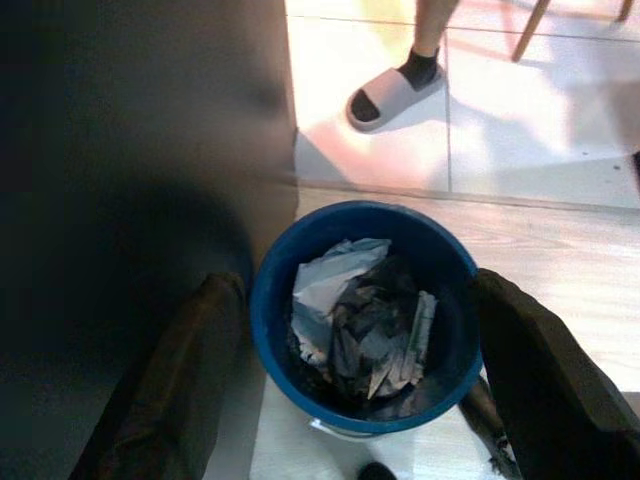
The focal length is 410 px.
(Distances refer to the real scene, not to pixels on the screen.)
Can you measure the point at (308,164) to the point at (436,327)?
42.9cm or so.
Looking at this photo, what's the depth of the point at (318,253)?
Close to 59.1cm.
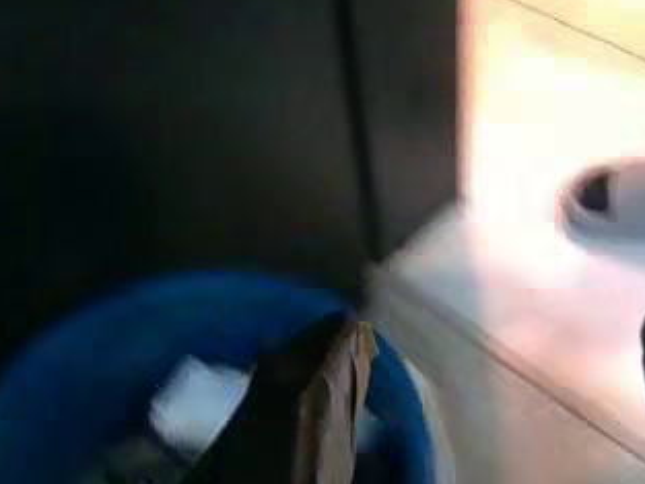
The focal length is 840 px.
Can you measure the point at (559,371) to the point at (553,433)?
6.9cm or so.
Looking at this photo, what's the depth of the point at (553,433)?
Close to 79.5cm.
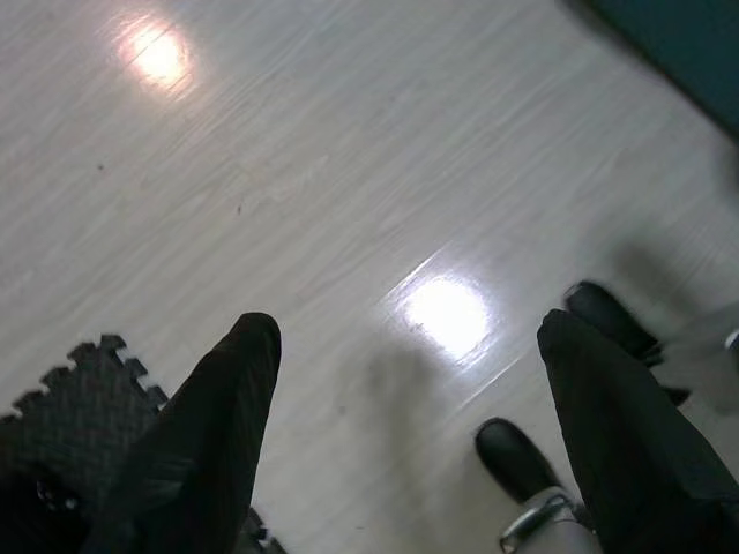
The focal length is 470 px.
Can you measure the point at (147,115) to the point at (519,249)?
60.7cm or so.
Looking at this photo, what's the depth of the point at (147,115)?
Close to 74.5cm.
